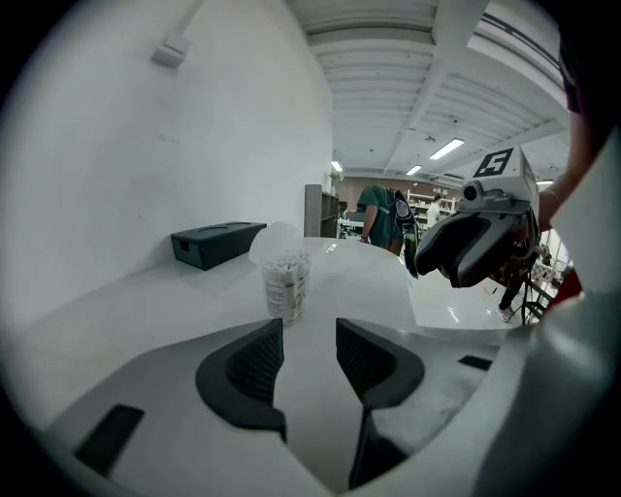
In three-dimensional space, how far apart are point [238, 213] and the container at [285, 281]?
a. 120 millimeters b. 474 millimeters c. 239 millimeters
b

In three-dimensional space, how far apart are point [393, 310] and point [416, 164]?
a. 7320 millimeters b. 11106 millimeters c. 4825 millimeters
c

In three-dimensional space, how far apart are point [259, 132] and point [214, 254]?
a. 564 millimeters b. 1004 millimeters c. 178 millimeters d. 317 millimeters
a

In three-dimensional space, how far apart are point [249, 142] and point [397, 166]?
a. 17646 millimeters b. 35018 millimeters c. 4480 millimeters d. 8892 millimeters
c

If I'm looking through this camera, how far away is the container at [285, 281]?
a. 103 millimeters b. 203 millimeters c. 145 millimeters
c

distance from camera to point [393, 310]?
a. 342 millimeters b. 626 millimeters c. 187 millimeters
c

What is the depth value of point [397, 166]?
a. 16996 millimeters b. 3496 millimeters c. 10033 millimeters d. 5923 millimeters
b

